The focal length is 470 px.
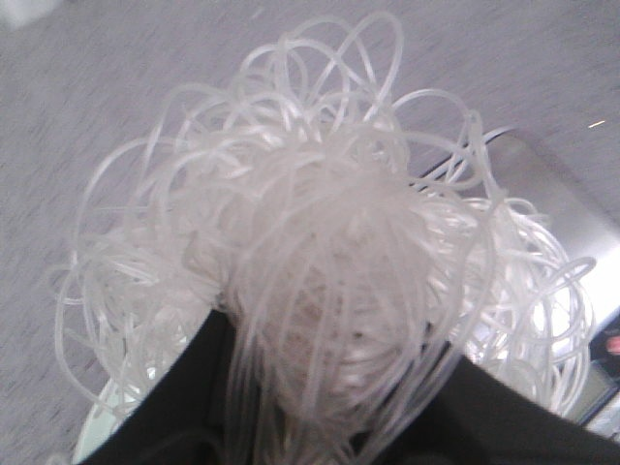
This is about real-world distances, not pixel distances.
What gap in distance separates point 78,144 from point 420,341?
0.360 meters

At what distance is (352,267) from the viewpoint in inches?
4.18

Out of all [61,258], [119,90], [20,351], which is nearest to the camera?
[20,351]

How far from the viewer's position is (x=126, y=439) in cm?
6.7

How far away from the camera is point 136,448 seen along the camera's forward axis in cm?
6.5

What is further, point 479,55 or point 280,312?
point 479,55

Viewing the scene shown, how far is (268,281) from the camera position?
101 mm

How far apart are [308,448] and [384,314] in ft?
0.095

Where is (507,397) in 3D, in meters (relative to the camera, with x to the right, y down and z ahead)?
(0.030, 0.029, 0.074)

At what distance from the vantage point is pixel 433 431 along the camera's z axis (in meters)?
0.075

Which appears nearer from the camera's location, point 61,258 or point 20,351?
point 20,351

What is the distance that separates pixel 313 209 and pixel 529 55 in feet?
1.308

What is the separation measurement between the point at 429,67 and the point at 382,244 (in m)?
0.352

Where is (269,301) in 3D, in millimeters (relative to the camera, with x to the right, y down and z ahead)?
(-8, 19, 98)

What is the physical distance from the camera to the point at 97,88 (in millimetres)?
400

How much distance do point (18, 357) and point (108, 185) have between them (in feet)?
0.434

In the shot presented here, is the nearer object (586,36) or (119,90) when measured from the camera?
(119,90)

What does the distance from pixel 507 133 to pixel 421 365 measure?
362mm

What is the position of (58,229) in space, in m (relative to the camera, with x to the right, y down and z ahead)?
(-0.185, 0.013, 0.351)

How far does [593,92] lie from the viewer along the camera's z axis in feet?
1.384

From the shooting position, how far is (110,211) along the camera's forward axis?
1.176 feet

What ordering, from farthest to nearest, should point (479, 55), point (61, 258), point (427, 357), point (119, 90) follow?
point (479, 55) > point (119, 90) > point (61, 258) > point (427, 357)

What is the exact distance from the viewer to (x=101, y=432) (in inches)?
11.32
